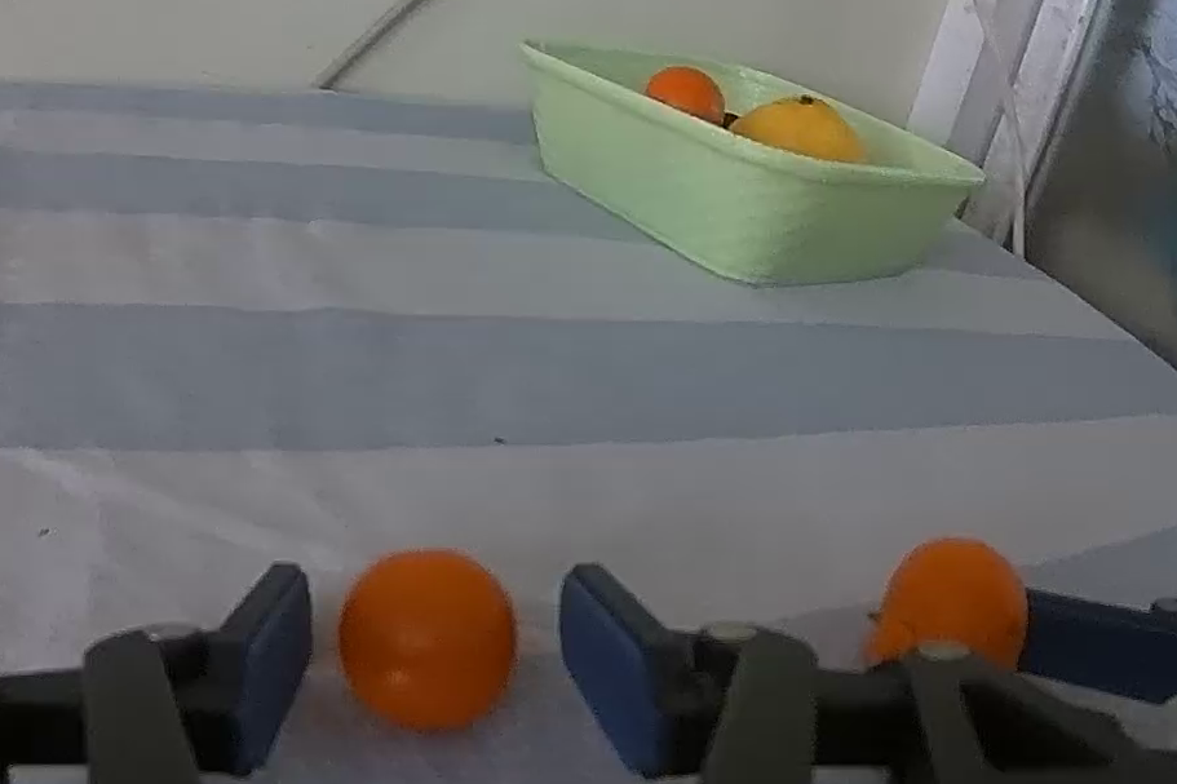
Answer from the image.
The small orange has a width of 2.8 cm.
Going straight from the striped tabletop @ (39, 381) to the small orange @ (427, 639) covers 12.2 cm.
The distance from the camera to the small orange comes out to 13.7 cm.
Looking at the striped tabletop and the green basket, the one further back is the green basket.
